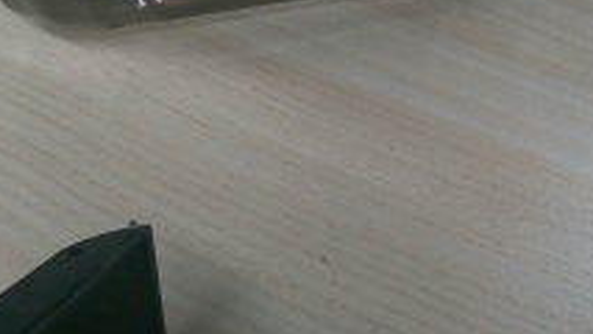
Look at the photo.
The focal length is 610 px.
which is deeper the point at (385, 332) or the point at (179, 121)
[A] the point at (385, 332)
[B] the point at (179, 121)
[B] the point at (179, 121)
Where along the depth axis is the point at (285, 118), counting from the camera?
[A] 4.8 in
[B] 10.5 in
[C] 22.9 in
[A] 4.8 in
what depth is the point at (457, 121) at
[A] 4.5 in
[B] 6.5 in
[A] 4.5 in
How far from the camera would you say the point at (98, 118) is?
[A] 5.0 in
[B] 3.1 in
[A] 5.0 in
